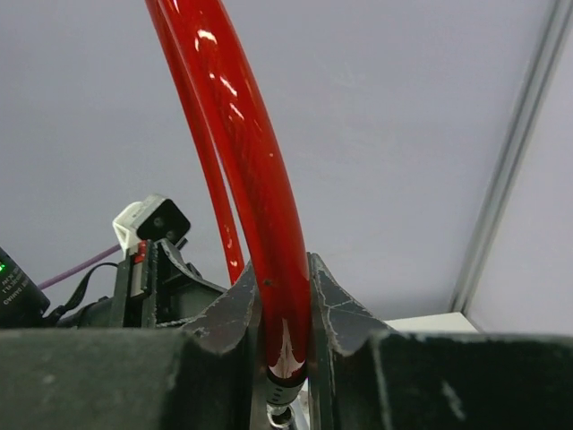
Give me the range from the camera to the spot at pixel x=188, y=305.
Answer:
about 25.6cm
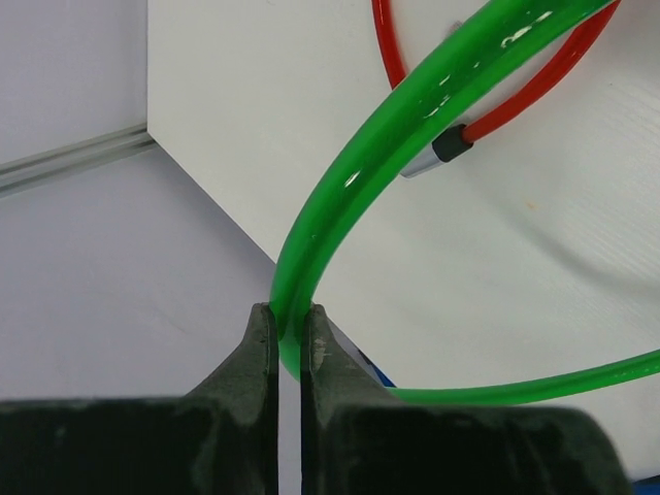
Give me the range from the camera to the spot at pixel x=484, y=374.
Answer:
about 43.3cm
